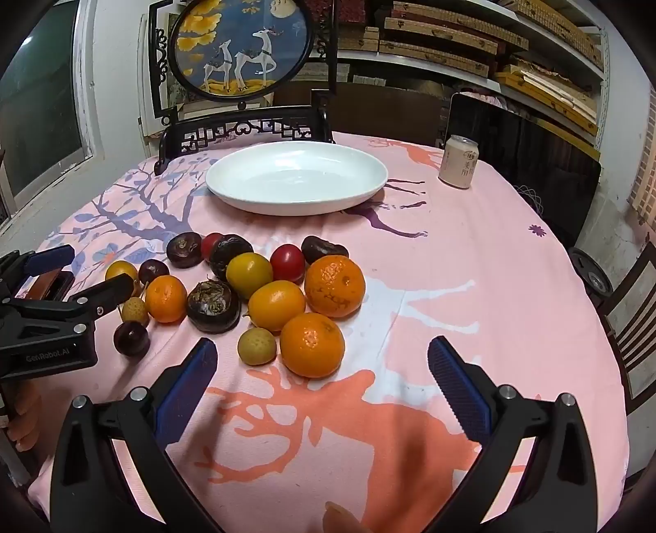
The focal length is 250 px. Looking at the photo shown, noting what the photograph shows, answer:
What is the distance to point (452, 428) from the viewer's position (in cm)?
12.1

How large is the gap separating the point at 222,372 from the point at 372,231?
0.682 ft

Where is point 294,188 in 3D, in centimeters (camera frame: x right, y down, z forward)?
(-4.1, -10.8, 33.3)

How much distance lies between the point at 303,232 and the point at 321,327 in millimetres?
144

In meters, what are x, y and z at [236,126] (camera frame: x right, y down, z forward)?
(-0.193, -0.310, 0.468)

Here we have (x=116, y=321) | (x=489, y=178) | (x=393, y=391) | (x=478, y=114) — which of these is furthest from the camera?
(x=478, y=114)

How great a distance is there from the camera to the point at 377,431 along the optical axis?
124mm

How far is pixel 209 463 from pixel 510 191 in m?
0.62

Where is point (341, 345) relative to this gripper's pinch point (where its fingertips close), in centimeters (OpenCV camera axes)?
(0.9, 0.9, 1.3)

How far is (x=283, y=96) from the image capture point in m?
1.04

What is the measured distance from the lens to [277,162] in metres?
0.40

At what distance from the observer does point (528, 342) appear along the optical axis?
162 mm

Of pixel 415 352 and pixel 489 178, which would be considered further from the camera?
pixel 489 178

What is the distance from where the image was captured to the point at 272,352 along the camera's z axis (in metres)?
0.15

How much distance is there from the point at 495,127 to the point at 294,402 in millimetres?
1259

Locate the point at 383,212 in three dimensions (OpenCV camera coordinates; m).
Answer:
(0.074, -0.069, 0.306)

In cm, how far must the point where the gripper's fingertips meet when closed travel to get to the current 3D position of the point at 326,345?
1.1

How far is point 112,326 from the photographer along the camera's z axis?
0.527 feet

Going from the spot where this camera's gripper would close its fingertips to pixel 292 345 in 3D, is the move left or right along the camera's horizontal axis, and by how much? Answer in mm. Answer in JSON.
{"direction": "left", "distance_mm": 19}

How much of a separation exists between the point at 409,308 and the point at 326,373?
94 mm

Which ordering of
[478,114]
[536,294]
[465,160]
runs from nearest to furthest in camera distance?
[536,294] → [465,160] → [478,114]

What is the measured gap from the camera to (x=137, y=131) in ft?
3.15

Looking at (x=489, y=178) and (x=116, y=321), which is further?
(x=489, y=178)

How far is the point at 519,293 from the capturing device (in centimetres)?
20.5

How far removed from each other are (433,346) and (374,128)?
1183 millimetres

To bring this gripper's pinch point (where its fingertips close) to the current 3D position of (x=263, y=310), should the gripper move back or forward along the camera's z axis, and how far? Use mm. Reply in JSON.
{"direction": "forward", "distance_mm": 32}

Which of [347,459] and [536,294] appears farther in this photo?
[536,294]
